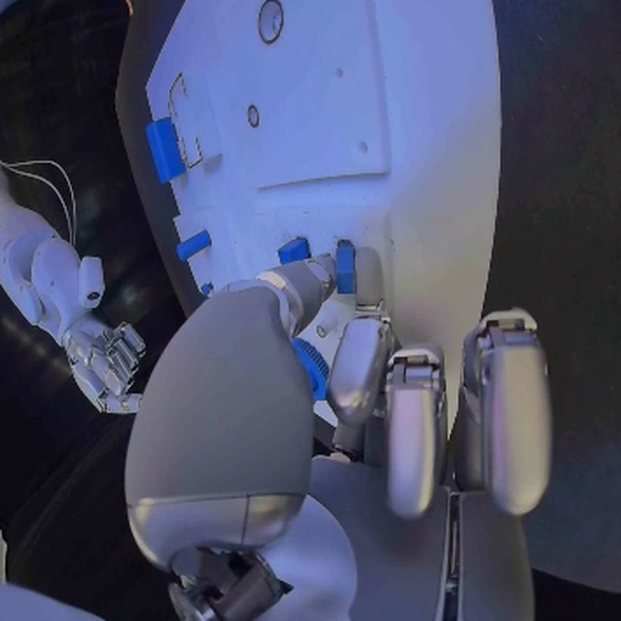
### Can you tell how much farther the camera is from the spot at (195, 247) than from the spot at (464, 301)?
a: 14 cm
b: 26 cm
a

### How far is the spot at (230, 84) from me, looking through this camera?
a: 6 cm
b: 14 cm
b

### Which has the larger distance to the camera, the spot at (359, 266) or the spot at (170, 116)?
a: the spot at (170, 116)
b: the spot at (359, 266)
a

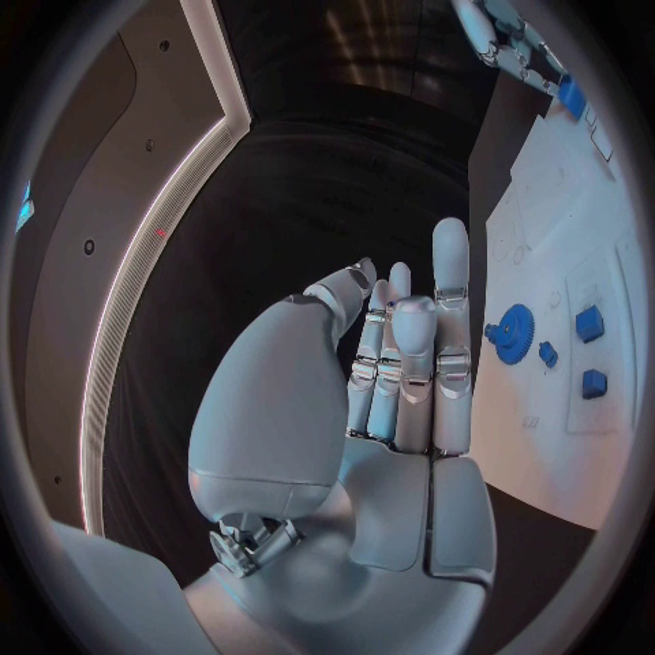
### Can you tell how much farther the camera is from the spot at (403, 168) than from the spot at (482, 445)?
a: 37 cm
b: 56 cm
b

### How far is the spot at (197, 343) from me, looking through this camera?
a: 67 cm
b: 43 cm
a

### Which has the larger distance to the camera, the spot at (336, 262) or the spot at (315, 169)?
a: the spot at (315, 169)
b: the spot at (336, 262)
a

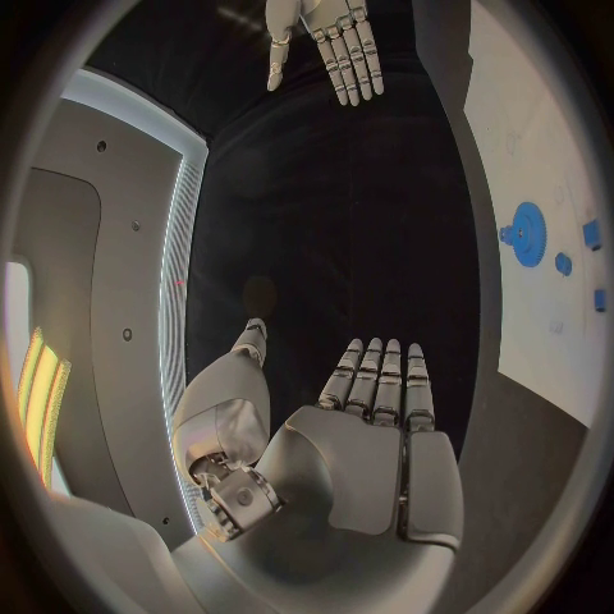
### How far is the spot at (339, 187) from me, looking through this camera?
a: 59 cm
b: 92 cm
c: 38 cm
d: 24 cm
a

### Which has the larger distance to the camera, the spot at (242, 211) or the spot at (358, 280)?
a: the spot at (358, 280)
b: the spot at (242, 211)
b

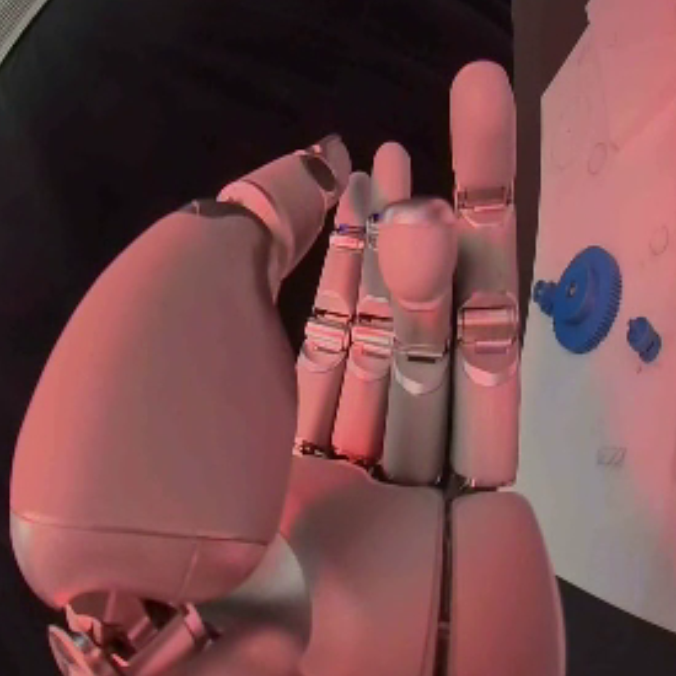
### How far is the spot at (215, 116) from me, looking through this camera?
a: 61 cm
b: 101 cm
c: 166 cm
a

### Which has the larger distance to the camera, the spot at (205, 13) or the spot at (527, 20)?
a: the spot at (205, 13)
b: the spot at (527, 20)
a

